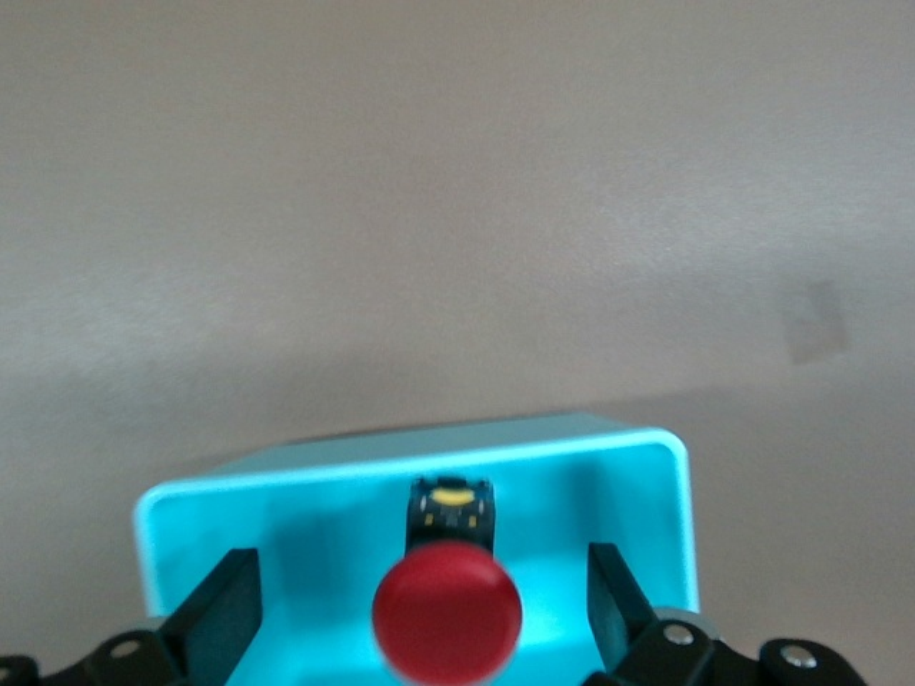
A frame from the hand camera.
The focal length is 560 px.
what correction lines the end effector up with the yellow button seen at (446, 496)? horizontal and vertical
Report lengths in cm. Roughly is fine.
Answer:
Right: 1 cm, then up: 2 cm
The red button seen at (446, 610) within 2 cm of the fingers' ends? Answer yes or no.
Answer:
No
